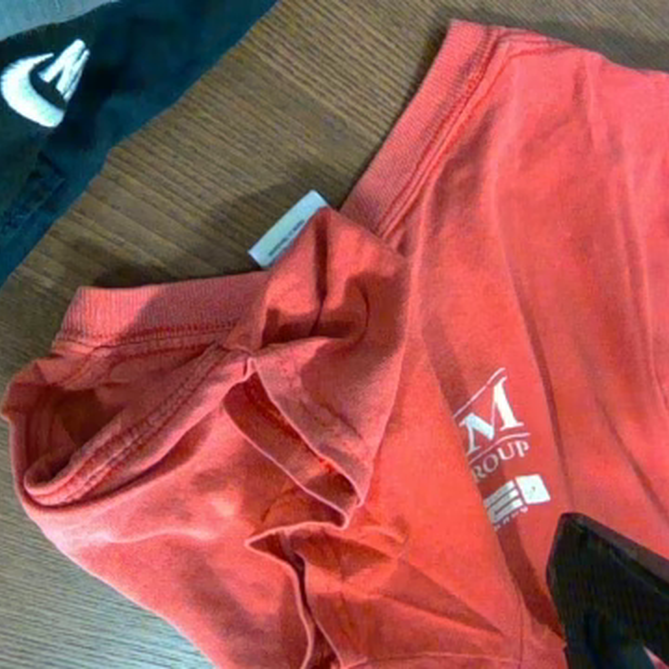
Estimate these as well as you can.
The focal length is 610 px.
If the gripper was sweeping leftward in the camera view to line up with the white chest logo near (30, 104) and stopped now, which describes its error, overshot or stopped short? Answer in JSON.

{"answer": "stopped short"}

If the left half of the photo were blacked out, could you still see the white chest logo? Answer in JSON.

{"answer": "no"}

